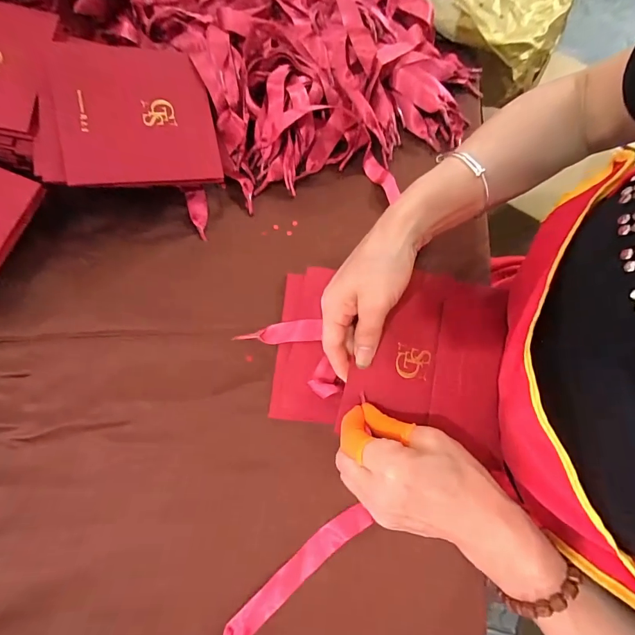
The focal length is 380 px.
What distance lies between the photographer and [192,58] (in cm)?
39.1

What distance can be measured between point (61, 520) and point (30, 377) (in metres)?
0.130

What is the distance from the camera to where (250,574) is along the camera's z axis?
12.49 inches

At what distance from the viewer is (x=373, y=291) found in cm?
27.8

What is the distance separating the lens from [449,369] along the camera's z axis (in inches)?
12.47

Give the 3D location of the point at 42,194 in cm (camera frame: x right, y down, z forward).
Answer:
(-26.2, -11.6, 35.8)

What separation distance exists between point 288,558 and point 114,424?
191 mm

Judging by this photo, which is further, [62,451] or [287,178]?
[287,178]

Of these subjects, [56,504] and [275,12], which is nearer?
[56,504]

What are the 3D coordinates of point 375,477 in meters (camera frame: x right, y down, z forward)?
(0.037, 0.101, 0.237)

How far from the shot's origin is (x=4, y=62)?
0.360m

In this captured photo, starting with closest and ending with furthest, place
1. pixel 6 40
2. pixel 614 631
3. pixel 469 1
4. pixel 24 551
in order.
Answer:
pixel 614 631, pixel 24 551, pixel 6 40, pixel 469 1

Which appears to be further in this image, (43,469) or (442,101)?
(442,101)

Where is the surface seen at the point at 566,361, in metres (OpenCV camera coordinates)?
(0.125, 0.022, 0.192)

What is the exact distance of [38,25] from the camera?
0.365m

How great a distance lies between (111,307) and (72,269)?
6.3cm

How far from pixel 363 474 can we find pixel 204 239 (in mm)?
275

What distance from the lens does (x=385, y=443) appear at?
0.802ft

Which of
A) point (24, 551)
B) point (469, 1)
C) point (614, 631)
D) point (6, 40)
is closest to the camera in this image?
point (614, 631)

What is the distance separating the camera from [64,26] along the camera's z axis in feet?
1.367

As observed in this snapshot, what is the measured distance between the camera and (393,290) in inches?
10.94

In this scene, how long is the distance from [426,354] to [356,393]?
0.069 m

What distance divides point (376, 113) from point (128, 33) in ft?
0.968
